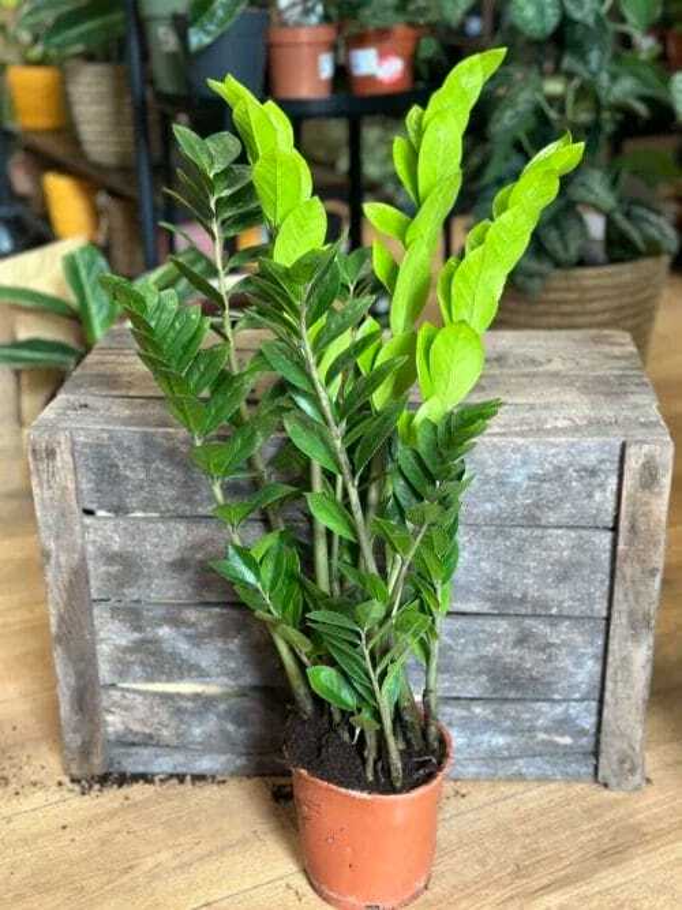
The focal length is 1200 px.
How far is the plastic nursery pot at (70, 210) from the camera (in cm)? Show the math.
Edge pixels: (63, 173), (76, 239)
Actual span ≈ 21.2 cm
Span in pixels = √((76 - 63)² + (239 - 173)²) = 67 px
Distance from the camera = focal length · actual span / span in pixels = 1200 · 21.2 / 67 = 379.7 cm
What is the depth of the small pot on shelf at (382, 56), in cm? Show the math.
Edge pixels: (346, 58), (414, 58)
Actual span ≈ 14.0 cm
Span in pixels = 414 - 346 = 68 px
Distance from the camera = focal length · actual span / span in pixels = 1200 · 14.0 / 68 = 247.1 cm
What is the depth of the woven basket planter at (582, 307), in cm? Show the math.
Edge pixels: (506, 290), (655, 321)
Actual span ≈ 33.1 cm
Span in pixels = √((655 - 506)² + (321 - 290)²) = 152 px
Distance from the camera = focal length · actual span / span in pixels = 1200 · 33.1 / 152 = 261.3 cm
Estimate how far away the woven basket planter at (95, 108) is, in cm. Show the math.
Edge pixels: (95, 61), (106, 167)
Actual span ≈ 28.3 cm
Span in pixels = √((106 - 95)² + (167 - 61)²) = 107 px
Distance from the camera = focal length · actual span / span in pixels = 1200 · 28.3 / 107 = 317.4 cm
